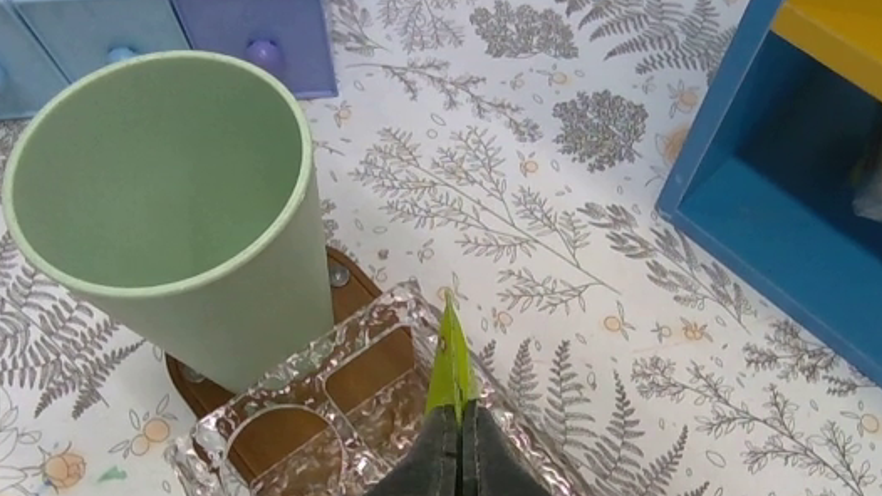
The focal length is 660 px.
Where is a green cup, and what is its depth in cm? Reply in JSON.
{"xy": [160, 195], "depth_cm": 24.4}
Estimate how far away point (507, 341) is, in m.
0.338
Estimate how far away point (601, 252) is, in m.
0.360
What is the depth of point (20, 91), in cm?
36.6
